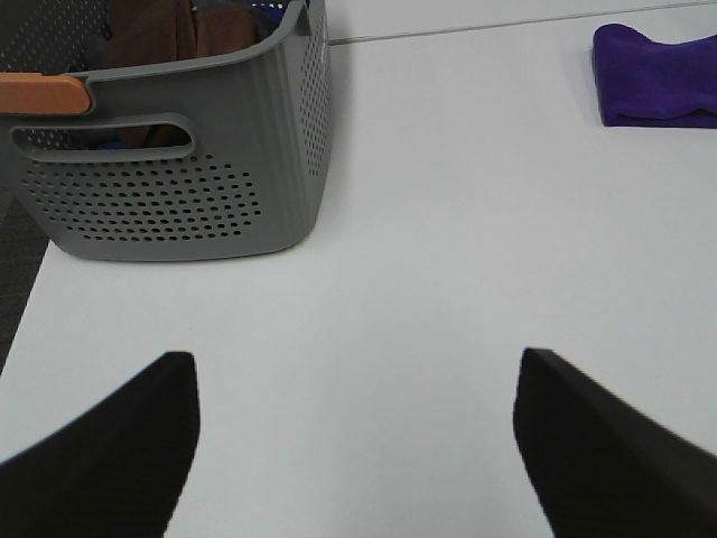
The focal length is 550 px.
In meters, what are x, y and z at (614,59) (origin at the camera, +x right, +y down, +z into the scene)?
(0.282, -0.201, 0.610)

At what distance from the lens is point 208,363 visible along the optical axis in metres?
0.422

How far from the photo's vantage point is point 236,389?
40.6cm

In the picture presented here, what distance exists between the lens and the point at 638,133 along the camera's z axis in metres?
0.542

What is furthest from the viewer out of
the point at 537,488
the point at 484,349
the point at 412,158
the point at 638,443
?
the point at 412,158

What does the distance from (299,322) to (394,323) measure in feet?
0.248

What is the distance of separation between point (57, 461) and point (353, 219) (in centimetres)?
43.4

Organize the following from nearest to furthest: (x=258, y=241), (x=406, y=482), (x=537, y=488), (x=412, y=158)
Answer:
1. (x=537, y=488)
2. (x=406, y=482)
3. (x=258, y=241)
4. (x=412, y=158)

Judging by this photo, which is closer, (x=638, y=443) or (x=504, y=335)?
(x=638, y=443)

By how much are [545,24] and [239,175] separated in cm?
48.4

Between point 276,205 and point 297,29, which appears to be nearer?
point 297,29

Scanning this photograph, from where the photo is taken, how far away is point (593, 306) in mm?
420

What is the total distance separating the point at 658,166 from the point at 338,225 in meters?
0.297

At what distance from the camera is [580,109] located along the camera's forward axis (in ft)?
1.892

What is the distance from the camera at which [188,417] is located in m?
0.113

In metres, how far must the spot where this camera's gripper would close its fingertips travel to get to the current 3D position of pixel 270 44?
0.265

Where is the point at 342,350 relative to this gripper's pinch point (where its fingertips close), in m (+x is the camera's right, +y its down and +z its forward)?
(-0.011, 0.048, 0.297)

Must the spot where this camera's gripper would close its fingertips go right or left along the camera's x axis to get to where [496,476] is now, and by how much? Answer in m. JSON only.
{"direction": "right", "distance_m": 0.088}

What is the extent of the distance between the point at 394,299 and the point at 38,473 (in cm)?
37.8

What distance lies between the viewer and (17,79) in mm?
334

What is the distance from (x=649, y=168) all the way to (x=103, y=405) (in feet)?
1.734

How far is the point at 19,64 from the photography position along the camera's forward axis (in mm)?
468

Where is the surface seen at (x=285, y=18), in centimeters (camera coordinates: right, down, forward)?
(-4.5, -14.2, 35.1)

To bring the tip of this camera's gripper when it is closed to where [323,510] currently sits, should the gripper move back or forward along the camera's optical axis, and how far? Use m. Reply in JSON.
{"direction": "forward", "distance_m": 0.225}

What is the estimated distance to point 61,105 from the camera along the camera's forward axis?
0.342m

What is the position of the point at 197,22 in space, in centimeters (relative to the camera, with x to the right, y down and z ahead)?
(-14.9, -20.8, 52.4)

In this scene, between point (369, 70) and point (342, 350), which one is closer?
point (342, 350)
